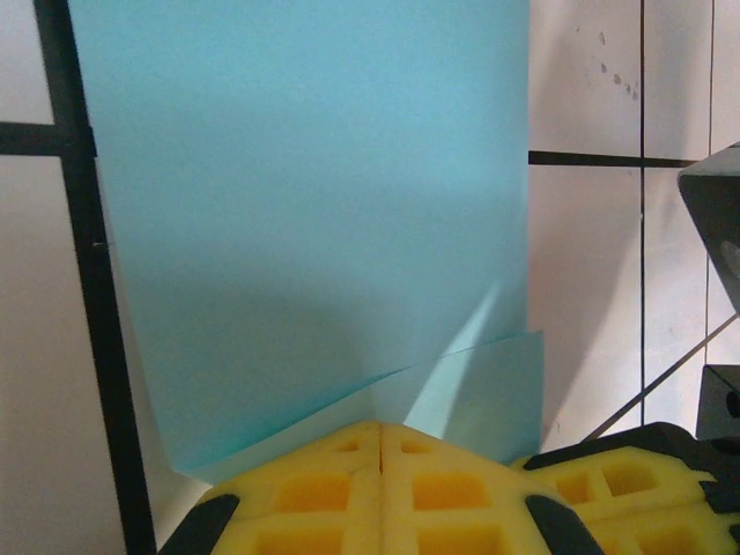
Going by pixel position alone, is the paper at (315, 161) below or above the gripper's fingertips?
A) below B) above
B)
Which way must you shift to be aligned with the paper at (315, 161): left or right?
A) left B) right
A)
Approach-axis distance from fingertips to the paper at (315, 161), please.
1.6 centimeters
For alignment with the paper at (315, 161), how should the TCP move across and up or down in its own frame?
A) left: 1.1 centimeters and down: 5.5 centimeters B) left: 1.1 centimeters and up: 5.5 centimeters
B)
